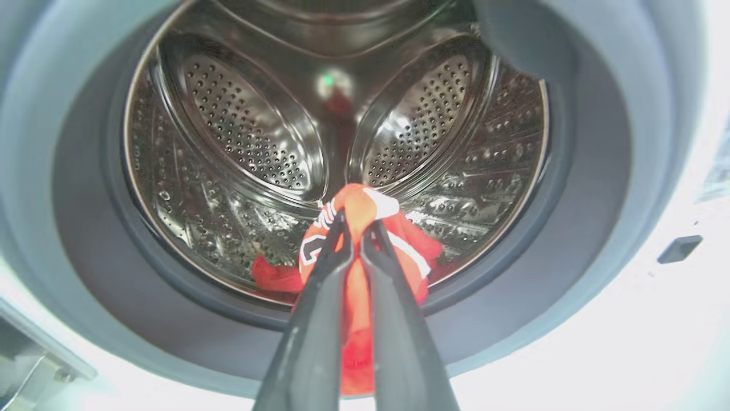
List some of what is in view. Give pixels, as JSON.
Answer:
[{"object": "steel drum", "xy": [239, 120]}]

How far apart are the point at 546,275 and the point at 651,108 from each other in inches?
6.23

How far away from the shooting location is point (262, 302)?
28.3 centimetres

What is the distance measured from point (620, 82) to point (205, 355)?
0.975 ft

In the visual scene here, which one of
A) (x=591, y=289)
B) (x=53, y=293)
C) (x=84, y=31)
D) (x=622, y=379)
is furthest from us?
(x=622, y=379)

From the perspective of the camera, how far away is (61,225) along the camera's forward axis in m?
0.14

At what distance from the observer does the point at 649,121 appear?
117mm

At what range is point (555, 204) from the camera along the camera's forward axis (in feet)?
0.74

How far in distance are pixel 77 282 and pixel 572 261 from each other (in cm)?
32.1

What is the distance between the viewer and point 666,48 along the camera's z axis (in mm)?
98

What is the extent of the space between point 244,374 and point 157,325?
0.08m

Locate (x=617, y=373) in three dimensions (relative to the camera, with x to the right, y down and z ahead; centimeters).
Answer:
(23.2, 15.9, 24.4)

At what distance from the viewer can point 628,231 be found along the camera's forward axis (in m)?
0.16

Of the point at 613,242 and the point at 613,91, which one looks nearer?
the point at 613,91

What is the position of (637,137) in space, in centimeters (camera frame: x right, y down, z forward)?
(12.5, -2.8, 12.3)

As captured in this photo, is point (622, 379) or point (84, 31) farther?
point (622, 379)

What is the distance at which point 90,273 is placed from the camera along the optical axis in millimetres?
159

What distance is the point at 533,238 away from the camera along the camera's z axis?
0.25 metres
